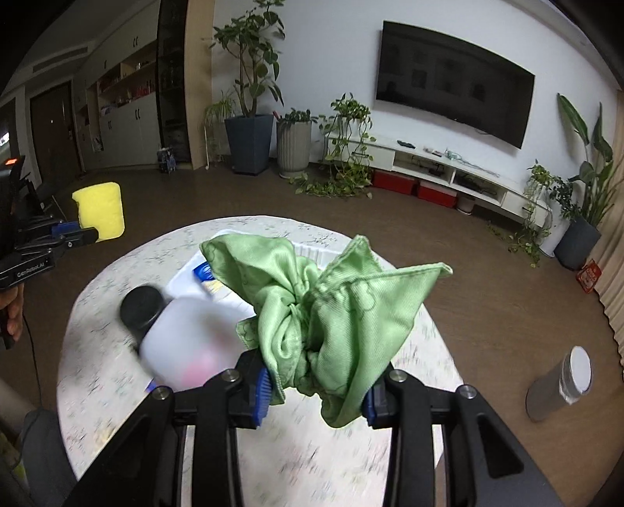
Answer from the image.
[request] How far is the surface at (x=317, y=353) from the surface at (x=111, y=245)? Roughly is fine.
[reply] 6 feet
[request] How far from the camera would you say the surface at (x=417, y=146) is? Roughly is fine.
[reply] 5 feet
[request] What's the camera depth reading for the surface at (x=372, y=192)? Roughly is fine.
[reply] 6 feet
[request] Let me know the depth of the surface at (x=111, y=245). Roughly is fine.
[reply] 4 feet
